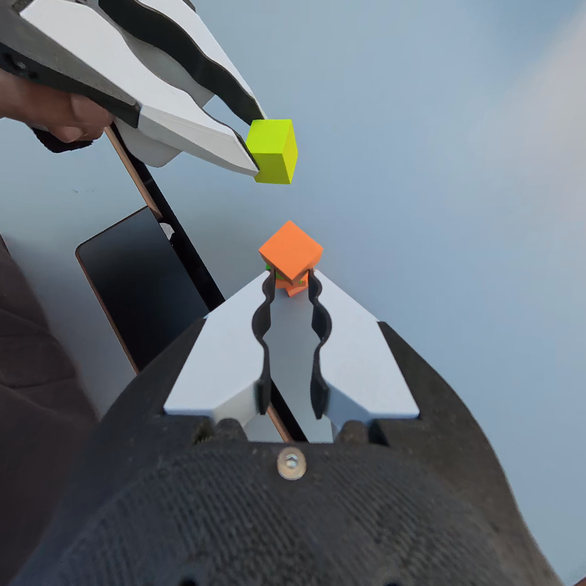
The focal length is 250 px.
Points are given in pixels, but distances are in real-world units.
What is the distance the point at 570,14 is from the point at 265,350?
0.531 metres

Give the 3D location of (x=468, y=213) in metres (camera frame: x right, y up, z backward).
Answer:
(0.190, 0.086, -0.266)

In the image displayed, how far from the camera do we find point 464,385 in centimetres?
24.3

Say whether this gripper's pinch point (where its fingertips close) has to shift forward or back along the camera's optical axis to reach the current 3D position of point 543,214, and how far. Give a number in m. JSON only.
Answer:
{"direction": "forward", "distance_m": 0.111}

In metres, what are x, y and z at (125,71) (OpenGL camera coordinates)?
(-0.072, 0.095, -0.105)

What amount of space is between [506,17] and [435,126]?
0.169 metres

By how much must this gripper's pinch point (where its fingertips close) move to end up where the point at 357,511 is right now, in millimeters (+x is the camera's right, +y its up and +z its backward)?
(11, -53, 109)

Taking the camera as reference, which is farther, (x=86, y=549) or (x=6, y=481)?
(x=6, y=481)

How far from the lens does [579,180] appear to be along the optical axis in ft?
0.875

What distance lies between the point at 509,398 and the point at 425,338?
0.314ft

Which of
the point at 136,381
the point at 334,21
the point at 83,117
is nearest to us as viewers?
the point at 136,381

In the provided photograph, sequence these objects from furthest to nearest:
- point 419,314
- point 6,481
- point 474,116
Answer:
point 474,116 > point 419,314 > point 6,481

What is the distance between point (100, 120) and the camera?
12.6 centimetres

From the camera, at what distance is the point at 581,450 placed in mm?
232

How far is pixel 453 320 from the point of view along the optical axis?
25.2cm

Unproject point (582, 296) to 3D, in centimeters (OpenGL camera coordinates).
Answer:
(29.5, -0.4, -25.1)

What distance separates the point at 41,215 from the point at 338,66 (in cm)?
38.7

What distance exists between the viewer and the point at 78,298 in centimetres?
26.6

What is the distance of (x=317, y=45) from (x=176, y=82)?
9.97 inches

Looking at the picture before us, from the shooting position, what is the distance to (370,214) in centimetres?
27.0

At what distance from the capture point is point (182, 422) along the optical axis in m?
0.061

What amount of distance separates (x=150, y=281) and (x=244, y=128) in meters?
0.203

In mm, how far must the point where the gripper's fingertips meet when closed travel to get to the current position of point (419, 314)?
170

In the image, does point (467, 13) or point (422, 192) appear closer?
point (422, 192)

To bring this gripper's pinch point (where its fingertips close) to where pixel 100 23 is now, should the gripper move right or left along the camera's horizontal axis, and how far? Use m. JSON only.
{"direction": "left", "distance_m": 0.080}

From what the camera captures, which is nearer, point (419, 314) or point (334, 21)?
point (419, 314)

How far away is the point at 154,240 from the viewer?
10.72 inches
